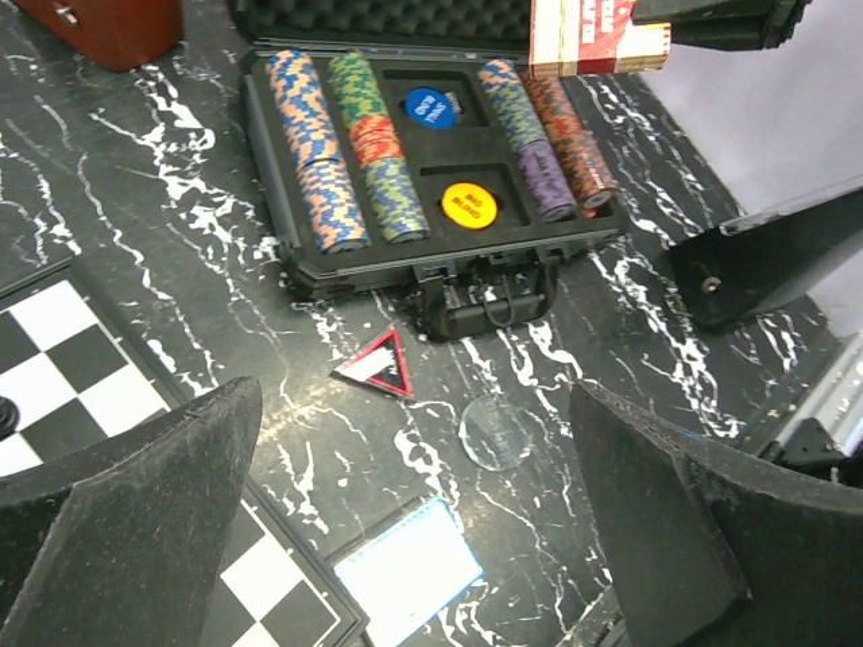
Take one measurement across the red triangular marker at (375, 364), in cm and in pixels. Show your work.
Real size ~ 4.7 cm
Endpoints: (363, 347), (398, 395)
Size in the image = sqrt((398 - 363)**2 + (395 - 347)**2) = 59 px
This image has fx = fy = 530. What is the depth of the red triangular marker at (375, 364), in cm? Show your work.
Depth = focal length * real size / size in the image = 530 * 4.7 / 59 = 42.2 cm
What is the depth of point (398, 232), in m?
0.400
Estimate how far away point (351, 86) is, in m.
0.432
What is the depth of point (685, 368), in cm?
54.9
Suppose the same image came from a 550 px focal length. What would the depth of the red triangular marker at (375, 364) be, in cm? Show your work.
Depth = focal length * real size / size in the image = 550 * 4.7 / 59 = 43.8 cm
